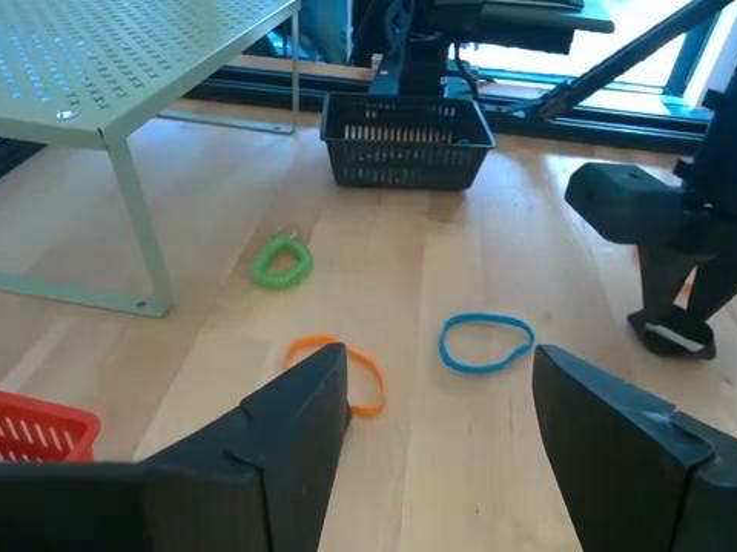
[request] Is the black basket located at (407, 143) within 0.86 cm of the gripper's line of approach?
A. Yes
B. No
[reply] B
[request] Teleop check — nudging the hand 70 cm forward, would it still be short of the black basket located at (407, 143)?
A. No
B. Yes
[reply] A
